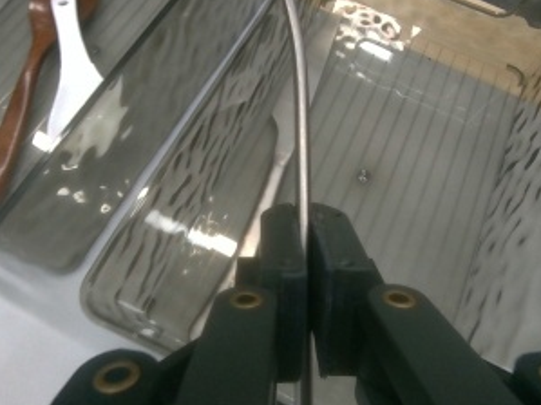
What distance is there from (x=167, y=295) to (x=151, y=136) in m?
0.085

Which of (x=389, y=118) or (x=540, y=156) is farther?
(x=389, y=118)

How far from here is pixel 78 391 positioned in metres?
0.052

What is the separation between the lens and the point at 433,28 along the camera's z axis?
276mm

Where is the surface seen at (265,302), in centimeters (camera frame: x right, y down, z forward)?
(-0.1, 1.8, 6.9)

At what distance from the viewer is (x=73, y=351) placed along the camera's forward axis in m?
0.192

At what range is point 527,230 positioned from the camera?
178 mm

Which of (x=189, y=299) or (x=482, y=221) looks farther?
(x=482, y=221)

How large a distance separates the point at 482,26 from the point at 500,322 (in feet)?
0.655

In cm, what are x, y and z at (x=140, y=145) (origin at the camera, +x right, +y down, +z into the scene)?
(-6.9, -3.0, 20.7)

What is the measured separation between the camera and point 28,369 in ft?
0.616

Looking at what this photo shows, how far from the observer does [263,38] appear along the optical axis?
192 mm

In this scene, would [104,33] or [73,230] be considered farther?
[104,33]

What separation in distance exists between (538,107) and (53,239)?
0.271 m

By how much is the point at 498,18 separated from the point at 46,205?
0.286 meters

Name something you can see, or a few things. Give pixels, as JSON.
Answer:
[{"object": "thin metal utensil", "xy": [299, 100]}]

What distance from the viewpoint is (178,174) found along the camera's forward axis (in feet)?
0.539

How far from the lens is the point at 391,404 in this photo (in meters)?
0.062
